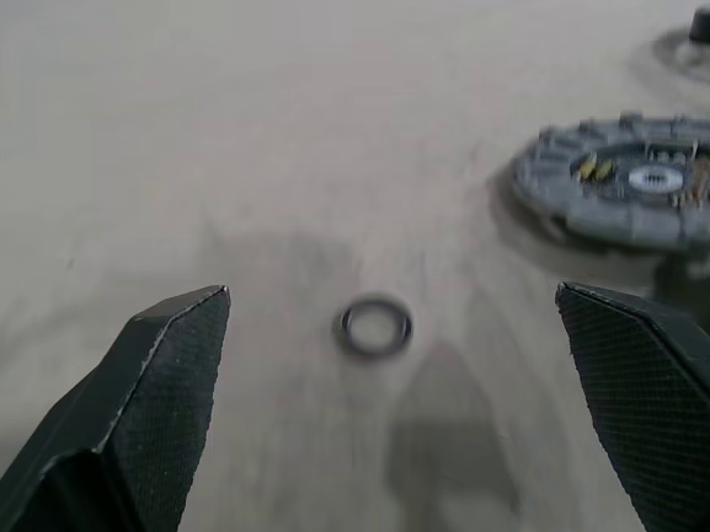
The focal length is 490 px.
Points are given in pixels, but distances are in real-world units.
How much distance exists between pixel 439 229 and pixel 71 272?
0.12 m

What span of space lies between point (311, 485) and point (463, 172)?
0.12 metres

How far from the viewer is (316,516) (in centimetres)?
10.1

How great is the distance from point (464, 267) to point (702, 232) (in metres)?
0.06

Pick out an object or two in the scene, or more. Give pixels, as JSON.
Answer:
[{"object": "tiny thin ring", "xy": [375, 326]}]

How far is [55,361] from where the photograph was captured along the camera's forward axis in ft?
0.42

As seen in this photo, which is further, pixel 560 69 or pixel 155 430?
pixel 560 69

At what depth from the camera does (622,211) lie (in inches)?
5.43

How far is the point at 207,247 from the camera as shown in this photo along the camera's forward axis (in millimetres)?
156

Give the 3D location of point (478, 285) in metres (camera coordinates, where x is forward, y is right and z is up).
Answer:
(0.144, 0.037, -0.006)

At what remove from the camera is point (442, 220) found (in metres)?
0.16

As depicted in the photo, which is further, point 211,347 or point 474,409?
point 474,409

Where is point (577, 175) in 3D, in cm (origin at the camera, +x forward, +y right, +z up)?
(15.7, 7.3, 3.0)

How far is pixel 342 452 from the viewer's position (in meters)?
0.11

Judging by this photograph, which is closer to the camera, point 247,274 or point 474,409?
point 474,409

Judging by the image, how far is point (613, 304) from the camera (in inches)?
3.30

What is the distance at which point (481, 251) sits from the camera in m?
0.15

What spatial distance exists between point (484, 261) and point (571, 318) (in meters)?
0.06
